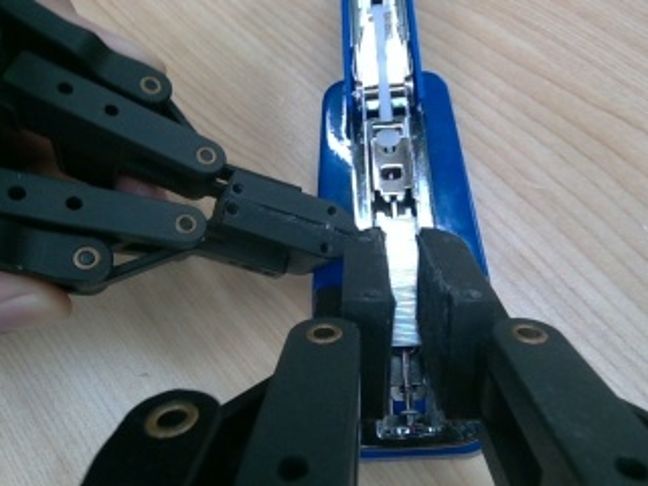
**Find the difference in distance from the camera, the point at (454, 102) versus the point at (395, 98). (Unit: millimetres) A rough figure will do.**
33 mm

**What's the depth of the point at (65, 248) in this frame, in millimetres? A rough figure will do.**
97 mm

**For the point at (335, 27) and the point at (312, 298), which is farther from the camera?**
the point at (335, 27)

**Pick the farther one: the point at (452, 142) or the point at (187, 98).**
the point at (187, 98)

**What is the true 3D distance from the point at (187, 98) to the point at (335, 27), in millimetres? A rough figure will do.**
71 mm

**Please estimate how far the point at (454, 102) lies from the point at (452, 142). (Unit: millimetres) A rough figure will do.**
28 mm

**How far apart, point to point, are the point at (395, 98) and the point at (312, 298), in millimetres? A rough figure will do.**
70 mm

